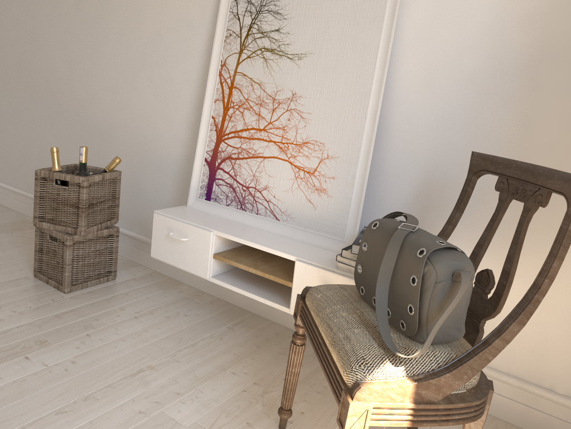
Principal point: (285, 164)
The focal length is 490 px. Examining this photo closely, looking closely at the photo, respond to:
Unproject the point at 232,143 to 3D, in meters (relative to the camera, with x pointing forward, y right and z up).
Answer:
(2.13, -0.23, 0.09)

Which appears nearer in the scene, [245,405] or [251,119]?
[245,405]

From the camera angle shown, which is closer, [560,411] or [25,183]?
[560,411]

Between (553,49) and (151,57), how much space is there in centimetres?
186

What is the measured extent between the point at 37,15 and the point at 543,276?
3239 millimetres

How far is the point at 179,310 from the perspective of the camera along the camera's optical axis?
86.5 inches

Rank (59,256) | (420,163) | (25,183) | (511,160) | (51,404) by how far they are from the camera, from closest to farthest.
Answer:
(511,160)
(51,404)
(420,163)
(59,256)
(25,183)

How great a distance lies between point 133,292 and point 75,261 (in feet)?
0.99

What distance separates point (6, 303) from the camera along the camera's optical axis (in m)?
2.08

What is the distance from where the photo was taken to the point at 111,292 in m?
2.30

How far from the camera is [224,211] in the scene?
83.7 inches

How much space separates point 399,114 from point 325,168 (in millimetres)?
336

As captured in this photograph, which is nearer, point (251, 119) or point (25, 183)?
point (251, 119)

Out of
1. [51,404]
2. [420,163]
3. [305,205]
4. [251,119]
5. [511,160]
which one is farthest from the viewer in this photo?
[251,119]

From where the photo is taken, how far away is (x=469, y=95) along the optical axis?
1668 millimetres

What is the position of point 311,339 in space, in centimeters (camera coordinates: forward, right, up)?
(128, 7, -45)

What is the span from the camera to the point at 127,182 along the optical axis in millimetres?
2733

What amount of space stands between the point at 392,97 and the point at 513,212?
1.90 ft

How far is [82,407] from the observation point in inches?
58.6

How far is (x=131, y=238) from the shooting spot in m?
2.73

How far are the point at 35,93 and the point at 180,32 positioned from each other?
1380 millimetres

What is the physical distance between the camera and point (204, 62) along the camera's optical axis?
2.36m

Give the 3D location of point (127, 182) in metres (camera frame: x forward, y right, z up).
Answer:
(2.73, -0.87, -0.10)
